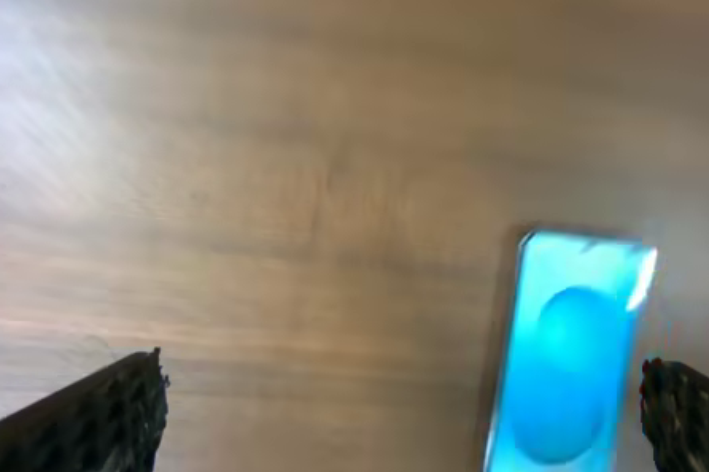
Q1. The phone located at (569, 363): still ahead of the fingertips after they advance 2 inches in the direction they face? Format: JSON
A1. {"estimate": true}

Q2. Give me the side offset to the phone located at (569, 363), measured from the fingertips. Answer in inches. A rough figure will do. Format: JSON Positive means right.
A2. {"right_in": 3}

